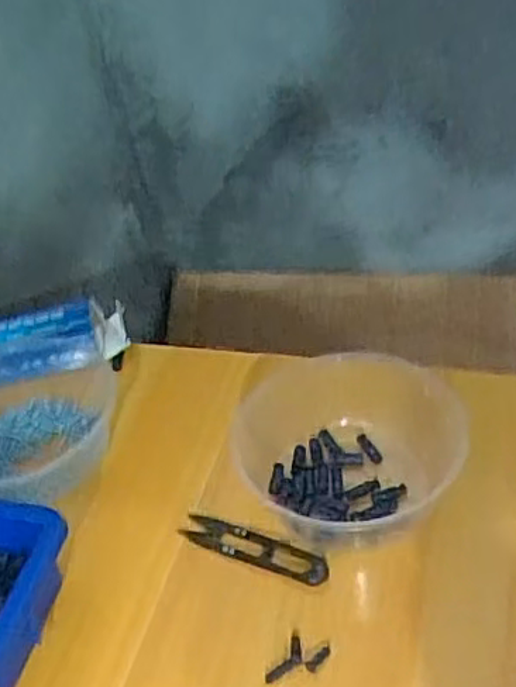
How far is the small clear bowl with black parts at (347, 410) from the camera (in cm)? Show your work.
Edge pixels: (231, 447), (469, 447)
True size ≈ 15.6 cm
Size in the image = 469 − 231 = 238 px
Focal length ≈ 820 px
Distance = focal length × true size ÷ size in the image = 820 × 15.6 ÷ 238 = 53.7 cm
